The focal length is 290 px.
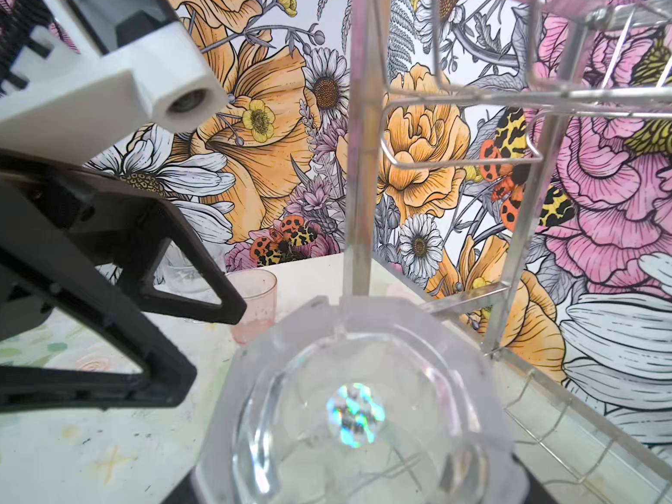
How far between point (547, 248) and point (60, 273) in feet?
1.386

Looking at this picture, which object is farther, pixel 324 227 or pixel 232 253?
pixel 324 227

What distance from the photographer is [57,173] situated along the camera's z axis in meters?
0.135

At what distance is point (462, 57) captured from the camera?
1.412ft

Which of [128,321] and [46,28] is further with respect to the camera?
[46,28]

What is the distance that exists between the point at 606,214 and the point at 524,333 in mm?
174

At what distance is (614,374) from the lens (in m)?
0.285

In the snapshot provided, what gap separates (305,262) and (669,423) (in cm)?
55.4

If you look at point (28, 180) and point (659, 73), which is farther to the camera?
point (659, 73)

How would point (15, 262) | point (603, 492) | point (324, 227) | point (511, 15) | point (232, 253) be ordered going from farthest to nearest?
point (324, 227) → point (232, 253) → point (511, 15) → point (603, 492) → point (15, 262)

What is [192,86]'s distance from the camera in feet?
0.430

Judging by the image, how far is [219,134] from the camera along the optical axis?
55.2 cm

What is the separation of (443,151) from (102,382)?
500mm

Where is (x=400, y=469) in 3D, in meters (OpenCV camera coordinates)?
(0.015, 0.047, 0.063)

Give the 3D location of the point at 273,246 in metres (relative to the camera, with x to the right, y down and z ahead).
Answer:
(-0.137, -0.007, 0.669)

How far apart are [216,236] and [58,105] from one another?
0.514m

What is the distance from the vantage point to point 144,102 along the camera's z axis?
0.128 meters

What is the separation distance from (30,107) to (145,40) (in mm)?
45

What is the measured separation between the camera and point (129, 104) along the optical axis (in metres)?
0.129

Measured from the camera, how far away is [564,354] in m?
0.332

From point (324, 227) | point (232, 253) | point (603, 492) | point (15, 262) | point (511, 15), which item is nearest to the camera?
point (15, 262)

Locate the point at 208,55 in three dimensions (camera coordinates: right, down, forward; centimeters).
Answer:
(-20.2, -29.5, 50.8)

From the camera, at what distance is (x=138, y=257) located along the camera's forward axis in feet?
0.596
